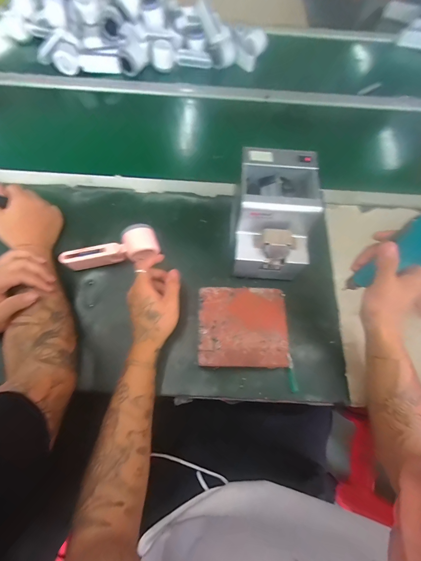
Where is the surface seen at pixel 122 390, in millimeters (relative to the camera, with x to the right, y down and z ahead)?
(-122, 153, 349)

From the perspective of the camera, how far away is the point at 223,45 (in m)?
0.725

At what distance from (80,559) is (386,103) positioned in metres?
1.162

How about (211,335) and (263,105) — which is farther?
(263,105)

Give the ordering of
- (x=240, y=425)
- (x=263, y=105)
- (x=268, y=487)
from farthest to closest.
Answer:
(x=263, y=105) > (x=240, y=425) > (x=268, y=487)

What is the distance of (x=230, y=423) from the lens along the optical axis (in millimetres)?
589

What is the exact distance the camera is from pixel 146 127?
1.104 meters

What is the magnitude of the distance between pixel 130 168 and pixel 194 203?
3.253ft

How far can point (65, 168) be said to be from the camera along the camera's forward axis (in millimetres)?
1250

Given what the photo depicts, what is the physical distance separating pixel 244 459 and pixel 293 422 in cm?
13.7

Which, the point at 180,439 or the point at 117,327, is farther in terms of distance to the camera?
the point at 180,439

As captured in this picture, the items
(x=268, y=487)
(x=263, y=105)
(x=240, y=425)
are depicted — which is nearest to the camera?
(x=268, y=487)

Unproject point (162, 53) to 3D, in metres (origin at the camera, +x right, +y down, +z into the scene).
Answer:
(-0.133, -0.629, 0.692)

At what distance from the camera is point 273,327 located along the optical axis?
0.407 metres

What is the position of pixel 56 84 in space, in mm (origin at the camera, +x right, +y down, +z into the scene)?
(-439, -559, 715)

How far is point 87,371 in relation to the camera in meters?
0.415

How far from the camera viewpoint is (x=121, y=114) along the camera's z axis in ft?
3.458

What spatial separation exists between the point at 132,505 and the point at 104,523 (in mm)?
35

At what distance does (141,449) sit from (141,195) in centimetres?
44.9

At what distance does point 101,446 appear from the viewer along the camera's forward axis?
1.073 ft

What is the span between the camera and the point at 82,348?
1.397ft

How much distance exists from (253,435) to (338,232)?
524 mm

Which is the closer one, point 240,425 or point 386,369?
point 386,369
